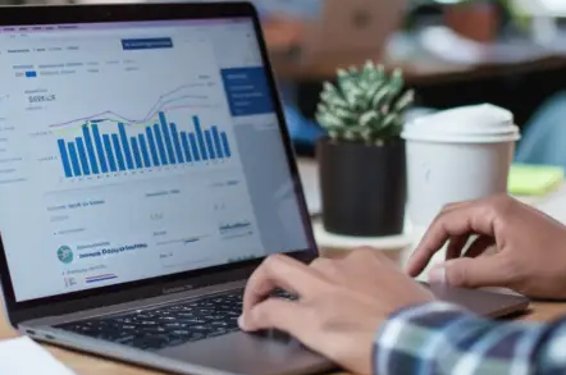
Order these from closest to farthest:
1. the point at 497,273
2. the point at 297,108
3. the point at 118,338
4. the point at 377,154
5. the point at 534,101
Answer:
the point at 118,338, the point at 497,273, the point at 377,154, the point at 297,108, the point at 534,101

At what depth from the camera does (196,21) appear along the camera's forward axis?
1.16m

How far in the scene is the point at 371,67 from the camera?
1.33 meters

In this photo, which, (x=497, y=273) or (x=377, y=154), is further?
(x=377, y=154)

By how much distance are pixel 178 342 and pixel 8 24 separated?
329 mm

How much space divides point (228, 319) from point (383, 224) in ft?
1.45

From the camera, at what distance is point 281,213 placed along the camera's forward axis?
1162 millimetres

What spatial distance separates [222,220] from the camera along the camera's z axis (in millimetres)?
1108

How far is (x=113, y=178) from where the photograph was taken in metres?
1.04

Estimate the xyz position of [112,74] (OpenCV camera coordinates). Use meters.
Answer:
(-0.15, -0.10, 1.07)

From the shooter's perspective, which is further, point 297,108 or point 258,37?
point 297,108

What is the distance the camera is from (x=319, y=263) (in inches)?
34.6

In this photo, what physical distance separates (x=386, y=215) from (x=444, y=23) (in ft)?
12.1

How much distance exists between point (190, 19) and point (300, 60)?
7.80 feet

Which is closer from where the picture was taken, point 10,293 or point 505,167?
point 10,293

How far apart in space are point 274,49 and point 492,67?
2.72 feet

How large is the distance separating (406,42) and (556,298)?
143 inches

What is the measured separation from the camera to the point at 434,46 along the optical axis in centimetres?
436

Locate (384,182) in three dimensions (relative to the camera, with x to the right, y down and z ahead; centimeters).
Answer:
(11, -1, 135)

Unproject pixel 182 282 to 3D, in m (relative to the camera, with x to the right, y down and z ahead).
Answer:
(-0.09, 0.08, 1.05)

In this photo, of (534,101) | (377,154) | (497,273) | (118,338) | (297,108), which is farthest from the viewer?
(534,101)

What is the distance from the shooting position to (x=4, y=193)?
96 cm

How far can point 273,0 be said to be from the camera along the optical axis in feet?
13.7
